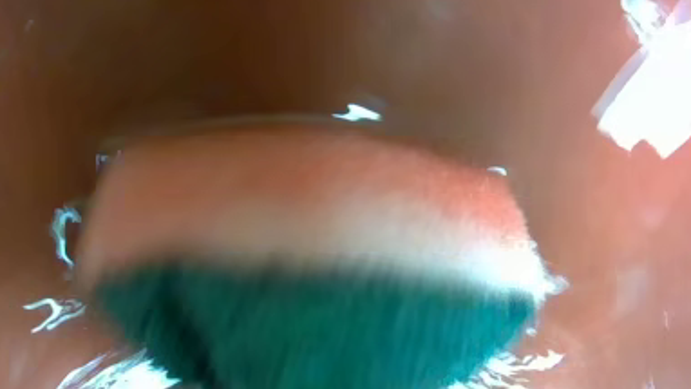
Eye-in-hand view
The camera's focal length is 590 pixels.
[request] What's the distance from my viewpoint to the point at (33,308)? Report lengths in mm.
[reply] 85 mm
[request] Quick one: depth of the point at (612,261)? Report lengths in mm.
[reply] 92 mm
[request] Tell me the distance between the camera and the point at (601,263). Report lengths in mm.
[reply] 92 mm
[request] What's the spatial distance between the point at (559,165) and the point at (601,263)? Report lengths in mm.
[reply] 19 mm
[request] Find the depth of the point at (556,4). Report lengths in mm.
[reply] 76 mm
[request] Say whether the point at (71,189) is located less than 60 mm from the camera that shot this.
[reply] no
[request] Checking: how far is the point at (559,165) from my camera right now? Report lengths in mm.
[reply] 85 mm
